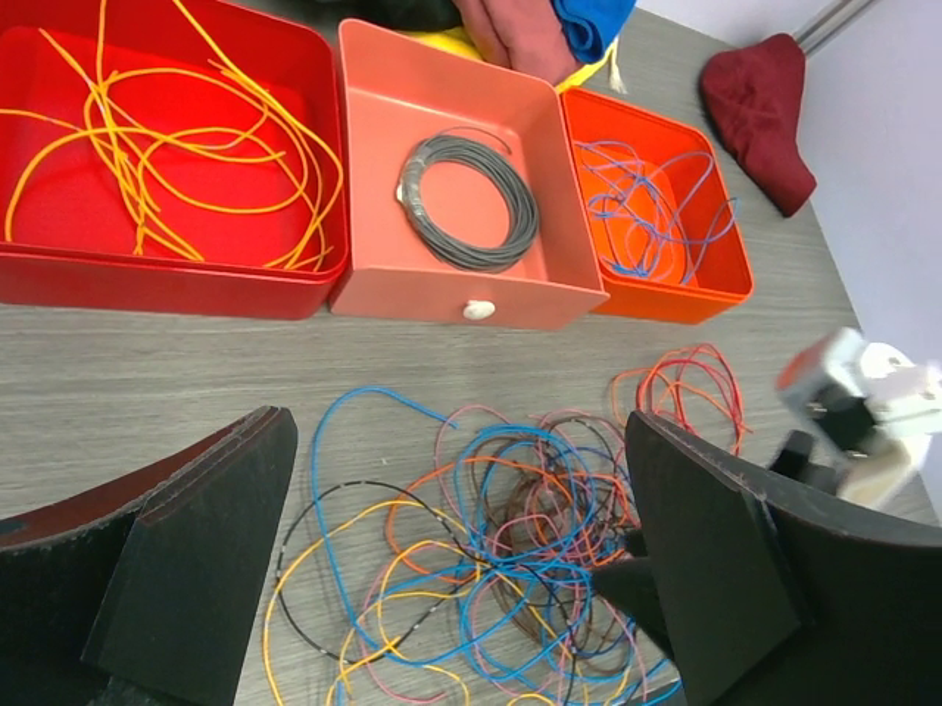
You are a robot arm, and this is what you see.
Q: Does the end effector need a leftward or rightward shift to align with the shallow red plastic tray at (66, 258)?
A: Horizontally, the shallow red plastic tray at (66, 258) is offset from the gripper to the left.
Q: How much further along its pointing direction must the tool tip go to reach the level of the shallow red plastic tray at (66, 258)? A rough figure will do.
A: Counting only the direction the gripper points, the shallow red plastic tray at (66, 258) is ahead of the jaw tips by 122 mm.
